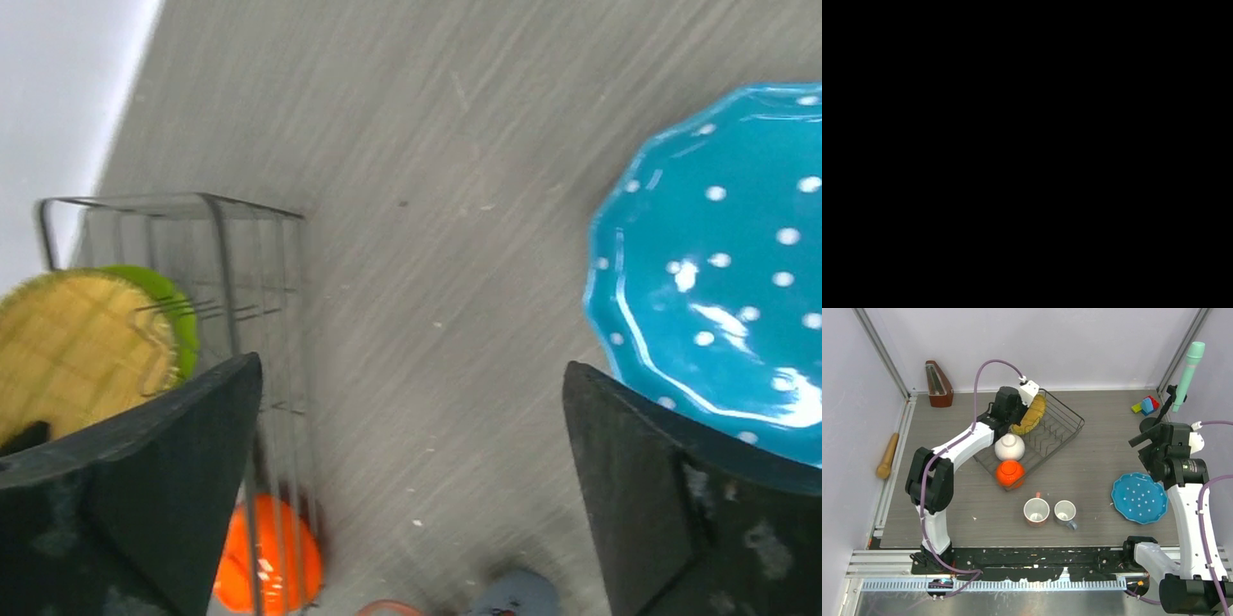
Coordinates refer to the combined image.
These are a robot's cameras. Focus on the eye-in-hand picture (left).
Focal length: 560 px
Q1. Compute the norm of the vector from the blue plate at pixel x=770, y=270 to the surface at x=269, y=563.
A1. 17.2 inches

Q2. Tell me how far into the scene the blue plate at pixel x=770, y=270 sits, measured from the camera.
A2. 11.4 inches

Q3. The surface at x=521, y=69 vs the surface at x=163, y=161: is the first one farther from the camera?
A3. no

Q4. How far apart are the surface at x=163, y=161 and the surface at x=193, y=390 in real space, point to point?
A4. 20.5 inches

Q5. What's the distance to the surface at x=79, y=589 from the camera position?
A5. 2.9 inches

Q6. depth from camera for the surface at x=193, y=390
A6. 4.6 inches

Q7. If you measured from the camera, would the surface at x=469, y=87 or the surface at x=269, y=563 be closer?
A7. the surface at x=469, y=87

